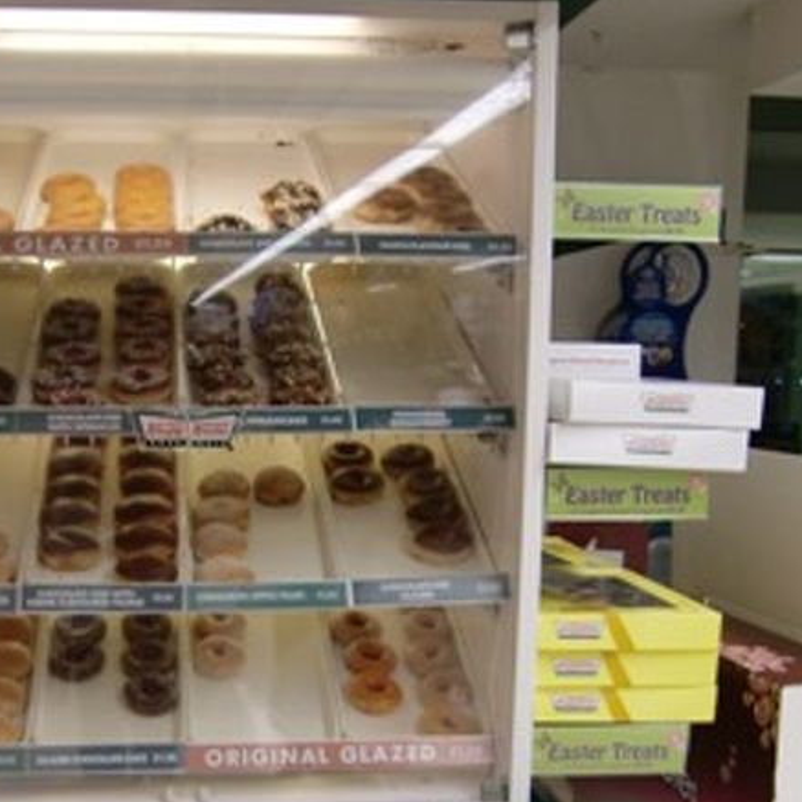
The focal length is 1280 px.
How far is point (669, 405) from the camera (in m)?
1.947
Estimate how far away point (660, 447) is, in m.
1.954
